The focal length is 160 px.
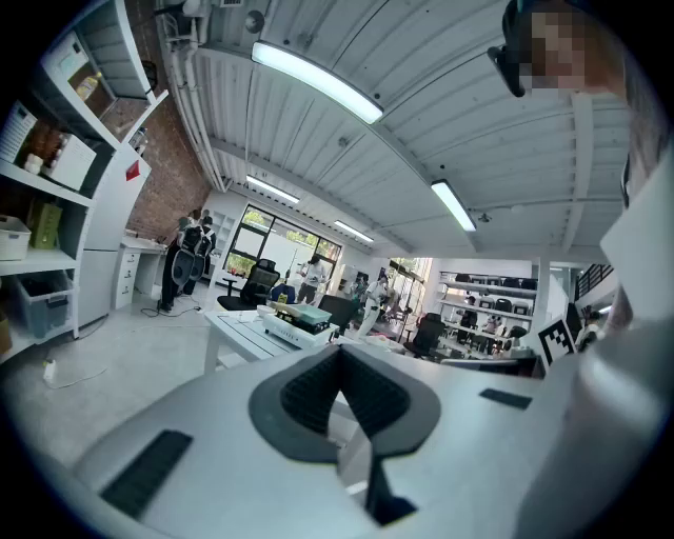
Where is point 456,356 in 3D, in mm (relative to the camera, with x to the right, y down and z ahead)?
(1672, 1237, 1792)

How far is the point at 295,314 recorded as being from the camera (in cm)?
62.8

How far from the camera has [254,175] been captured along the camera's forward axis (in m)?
3.19

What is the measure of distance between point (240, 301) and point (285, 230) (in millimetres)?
2939

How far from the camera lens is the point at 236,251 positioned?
3988 millimetres

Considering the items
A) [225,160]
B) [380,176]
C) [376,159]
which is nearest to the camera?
[376,159]

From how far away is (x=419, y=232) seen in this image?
3536 millimetres

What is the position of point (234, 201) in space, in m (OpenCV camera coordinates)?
(-2.785, -1.817, 3.629)

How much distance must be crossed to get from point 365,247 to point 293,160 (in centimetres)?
311.2

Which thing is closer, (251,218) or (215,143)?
(215,143)

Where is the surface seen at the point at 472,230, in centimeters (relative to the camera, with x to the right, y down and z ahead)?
(214.2, -63.3, 207.8)

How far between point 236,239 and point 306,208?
217.4 centimetres

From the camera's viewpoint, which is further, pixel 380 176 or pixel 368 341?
pixel 368 341

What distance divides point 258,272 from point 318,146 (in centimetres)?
208.6

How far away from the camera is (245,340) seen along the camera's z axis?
50.6 centimetres

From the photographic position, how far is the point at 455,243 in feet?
10.93

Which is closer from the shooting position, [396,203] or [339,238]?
[396,203]

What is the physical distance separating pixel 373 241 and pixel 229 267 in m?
4.16

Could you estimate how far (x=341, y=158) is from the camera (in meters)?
2.15

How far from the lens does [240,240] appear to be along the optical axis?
4009 millimetres

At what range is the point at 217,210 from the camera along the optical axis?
3.40 m

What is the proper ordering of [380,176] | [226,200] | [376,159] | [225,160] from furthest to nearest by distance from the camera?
1. [226,200]
2. [225,160]
3. [380,176]
4. [376,159]

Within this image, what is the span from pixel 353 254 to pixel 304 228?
166.2 centimetres
